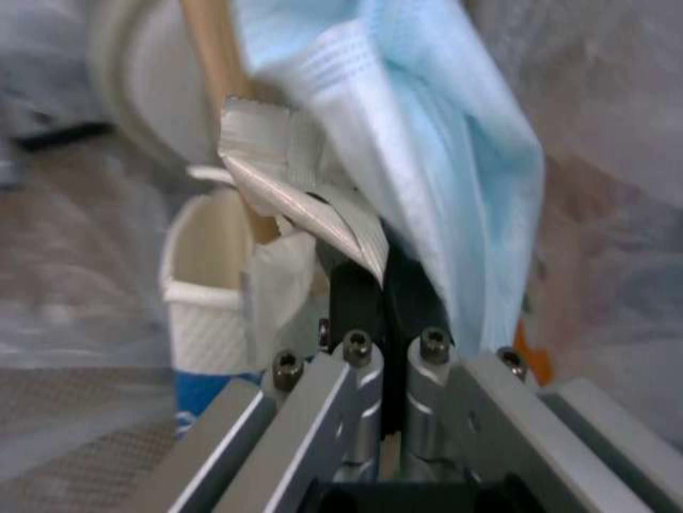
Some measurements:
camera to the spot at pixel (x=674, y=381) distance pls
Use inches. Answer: 13.7 in
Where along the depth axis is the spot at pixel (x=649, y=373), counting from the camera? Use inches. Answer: 13.9 in
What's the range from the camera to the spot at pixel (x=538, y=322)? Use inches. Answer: 15.2 in
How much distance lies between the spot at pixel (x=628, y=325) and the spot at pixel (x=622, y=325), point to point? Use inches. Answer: 0.2 in
